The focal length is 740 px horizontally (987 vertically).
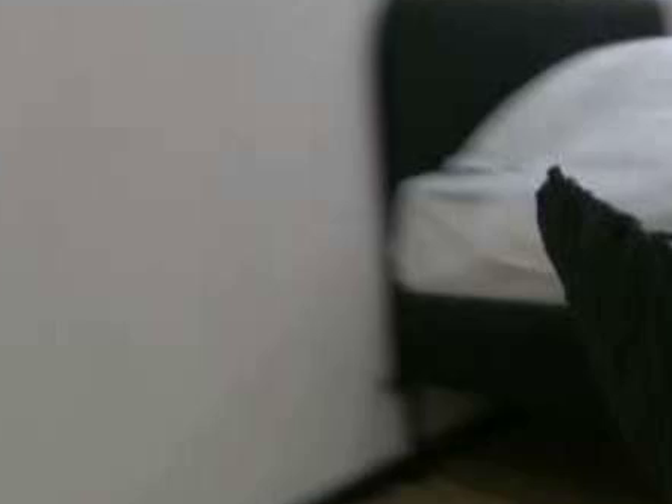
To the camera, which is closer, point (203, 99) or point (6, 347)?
point (6, 347)

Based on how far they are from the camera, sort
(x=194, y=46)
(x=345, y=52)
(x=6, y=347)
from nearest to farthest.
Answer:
(x=6, y=347) < (x=194, y=46) < (x=345, y=52)

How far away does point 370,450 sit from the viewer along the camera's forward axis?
156.9 cm

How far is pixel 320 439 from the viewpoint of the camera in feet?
4.859

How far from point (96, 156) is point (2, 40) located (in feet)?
0.669

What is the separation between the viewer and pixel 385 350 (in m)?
1.595

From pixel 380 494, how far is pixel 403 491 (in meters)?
0.047

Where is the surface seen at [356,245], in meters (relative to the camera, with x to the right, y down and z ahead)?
(0.037, -0.010, 1.541)

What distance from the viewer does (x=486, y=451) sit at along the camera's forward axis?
1.706m

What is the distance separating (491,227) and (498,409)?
20.61 inches

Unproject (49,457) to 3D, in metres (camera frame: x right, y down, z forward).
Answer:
(-0.450, 0.247, 1.109)

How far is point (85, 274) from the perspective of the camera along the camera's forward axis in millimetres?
1140

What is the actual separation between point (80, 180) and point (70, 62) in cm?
14.3

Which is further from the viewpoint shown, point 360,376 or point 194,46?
point 360,376

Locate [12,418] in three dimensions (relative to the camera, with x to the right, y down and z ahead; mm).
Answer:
(-493, 194, 1065)

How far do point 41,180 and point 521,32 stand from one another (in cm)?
120.9

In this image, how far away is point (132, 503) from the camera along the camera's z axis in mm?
1211

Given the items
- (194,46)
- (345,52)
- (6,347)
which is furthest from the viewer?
(345,52)

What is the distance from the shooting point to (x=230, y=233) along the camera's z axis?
4.372 ft

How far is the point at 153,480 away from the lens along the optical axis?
4.056 feet

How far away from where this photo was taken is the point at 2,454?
105.5 centimetres

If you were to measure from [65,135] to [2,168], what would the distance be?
0.112m
